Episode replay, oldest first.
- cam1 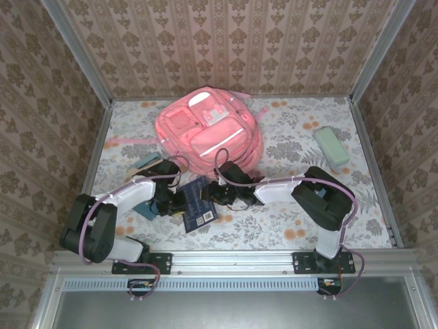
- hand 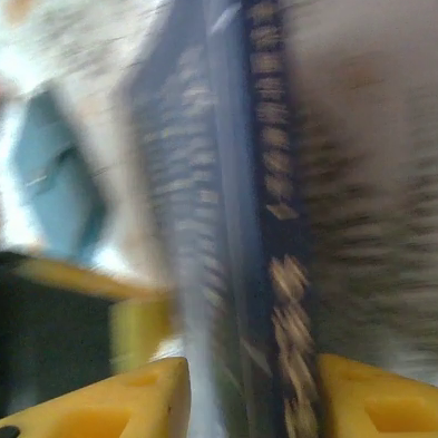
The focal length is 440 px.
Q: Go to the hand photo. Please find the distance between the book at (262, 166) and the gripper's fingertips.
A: ~0.049 m.
